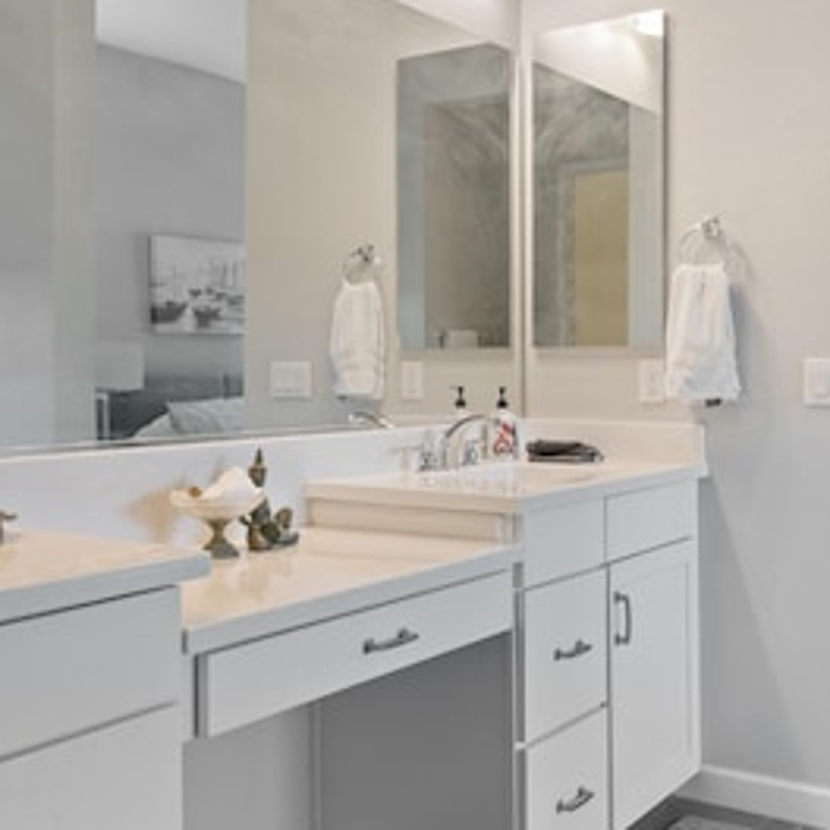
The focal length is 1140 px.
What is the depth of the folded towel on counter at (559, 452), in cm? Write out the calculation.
Opposite edges: (525, 450), (600, 452)
Real span ≈ 19.8 cm
Apparent span = √((600 - 525)² + (452 - 450)²) = 75 px
Distance = focal length × real span / apparent span = 1140 × 19.8 / 75 = 301.0 cm
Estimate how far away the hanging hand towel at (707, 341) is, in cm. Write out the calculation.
Opposite edges: (703, 262), (702, 403)
Real span ≈ 34.6 cm
Apparent span = √((703 - 702)² + (403 - 262)²) = 141 px
Distance = focal length × real span / apparent span = 1140 × 34.6 / 141 = 279.7 cm
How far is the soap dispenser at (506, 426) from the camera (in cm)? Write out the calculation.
Opposite edges: (505, 386), (500, 458)
Real span ≈ 18.6 cm
Apparent span = √((505 - 500)² + (458 - 386)²) = 72 px
Distance = focal length × real span / apparent span = 1140 × 18.6 / 72 = 294.5 cm
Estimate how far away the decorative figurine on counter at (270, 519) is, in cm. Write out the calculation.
Opposite edges: (261, 448), (271, 551)
Real span ≈ 19.2 cm
Apparent span = √((271 - 261)² + (551 - 448)²) = 103 px
Distance = focal length × real span / apparent span = 1140 × 19.2 / 103 = 212.5 cm
